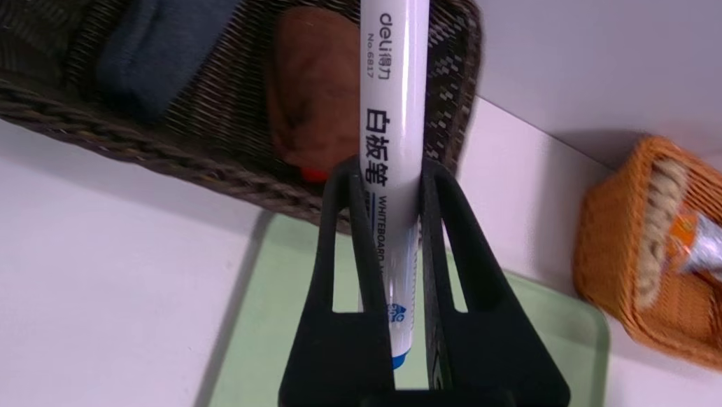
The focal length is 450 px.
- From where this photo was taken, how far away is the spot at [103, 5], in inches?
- 12.3 inches
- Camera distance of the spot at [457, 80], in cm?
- 34.1 centimetres
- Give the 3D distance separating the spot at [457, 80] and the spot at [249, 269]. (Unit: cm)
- 21.4 centimetres
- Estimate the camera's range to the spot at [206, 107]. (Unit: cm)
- 33.7 centimetres
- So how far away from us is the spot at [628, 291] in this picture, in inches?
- 15.6 inches
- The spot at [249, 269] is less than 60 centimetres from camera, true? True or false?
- true
